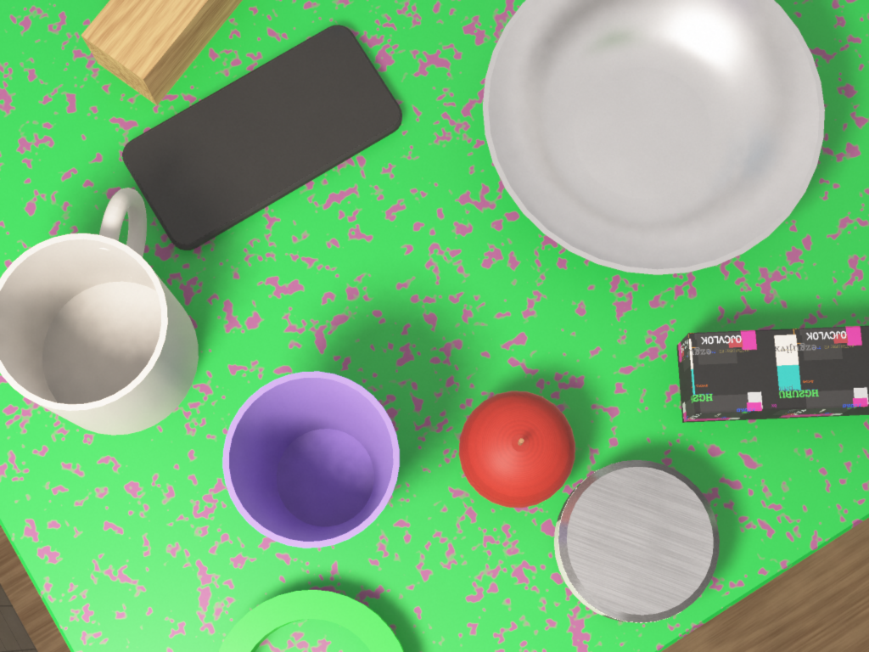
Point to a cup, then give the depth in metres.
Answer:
(311, 459), 0.797 metres

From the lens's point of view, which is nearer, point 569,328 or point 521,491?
point 521,491

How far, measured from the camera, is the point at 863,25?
85.3cm

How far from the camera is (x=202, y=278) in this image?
0.821 meters

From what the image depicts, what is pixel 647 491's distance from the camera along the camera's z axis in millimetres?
764

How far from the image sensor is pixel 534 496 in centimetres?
75.5

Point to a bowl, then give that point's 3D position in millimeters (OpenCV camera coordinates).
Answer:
[653,126], at (127, -115, 836)

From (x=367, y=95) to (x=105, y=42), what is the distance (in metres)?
0.150

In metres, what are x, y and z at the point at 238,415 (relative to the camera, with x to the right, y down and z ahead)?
(-0.095, 0.043, 0.703)

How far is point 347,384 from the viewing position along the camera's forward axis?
2.317 ft

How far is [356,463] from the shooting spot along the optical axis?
0.797 m

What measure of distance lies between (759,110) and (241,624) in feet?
1.333

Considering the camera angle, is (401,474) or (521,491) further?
(401,474)

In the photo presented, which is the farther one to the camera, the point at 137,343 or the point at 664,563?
the point at 137,343

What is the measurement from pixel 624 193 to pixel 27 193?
34.2 cm

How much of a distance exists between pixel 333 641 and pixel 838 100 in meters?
0.423

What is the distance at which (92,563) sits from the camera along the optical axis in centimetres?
79.0

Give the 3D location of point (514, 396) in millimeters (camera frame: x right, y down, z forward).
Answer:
(42, 37, 763)

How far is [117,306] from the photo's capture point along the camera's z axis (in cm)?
81.4
